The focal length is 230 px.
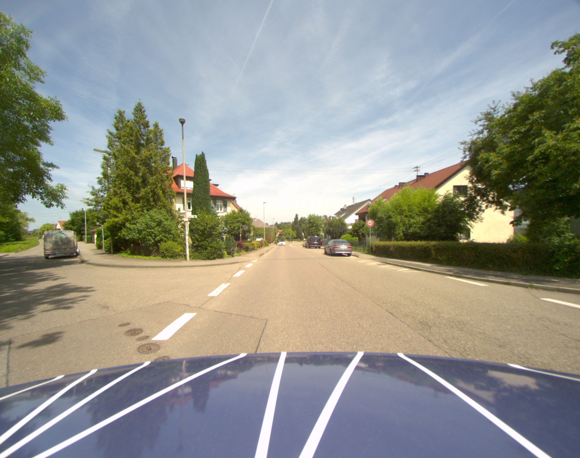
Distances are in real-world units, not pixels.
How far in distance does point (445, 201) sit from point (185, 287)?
25.7 m

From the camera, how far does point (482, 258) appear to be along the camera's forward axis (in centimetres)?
965

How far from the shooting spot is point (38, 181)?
10467 millimetres

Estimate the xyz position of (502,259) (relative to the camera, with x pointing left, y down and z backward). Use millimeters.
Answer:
(-8260, 1186, -9020)

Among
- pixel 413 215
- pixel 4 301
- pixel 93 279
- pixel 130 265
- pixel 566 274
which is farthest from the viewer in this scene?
pixel 413 215

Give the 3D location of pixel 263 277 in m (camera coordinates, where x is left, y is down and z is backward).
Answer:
(1.13, 2.09, -9.52)

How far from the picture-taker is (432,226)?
21.9 meters

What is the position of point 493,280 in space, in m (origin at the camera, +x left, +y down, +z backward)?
(-7.10, 1.84, -8.07)

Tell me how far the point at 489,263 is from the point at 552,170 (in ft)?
12.5

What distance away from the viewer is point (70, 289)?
7442 millimetres

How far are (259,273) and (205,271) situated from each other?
2.98 metres

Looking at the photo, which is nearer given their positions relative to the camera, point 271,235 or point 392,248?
point 392,248

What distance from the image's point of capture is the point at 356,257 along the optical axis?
18.9 meters

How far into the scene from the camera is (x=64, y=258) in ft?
56.9

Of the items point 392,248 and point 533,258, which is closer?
point 533,258

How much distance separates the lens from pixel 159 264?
1294 centimetres

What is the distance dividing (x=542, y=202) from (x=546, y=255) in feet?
5.91

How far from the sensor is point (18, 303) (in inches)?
234

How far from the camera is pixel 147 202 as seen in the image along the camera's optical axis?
659 inches

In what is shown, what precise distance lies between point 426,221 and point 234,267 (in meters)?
19.9

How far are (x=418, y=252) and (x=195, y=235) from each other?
1443 centimetres

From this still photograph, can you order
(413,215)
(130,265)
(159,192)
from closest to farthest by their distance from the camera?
(130,265) < (159,192) < (413,215)

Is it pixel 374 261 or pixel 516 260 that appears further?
pixel 374 261
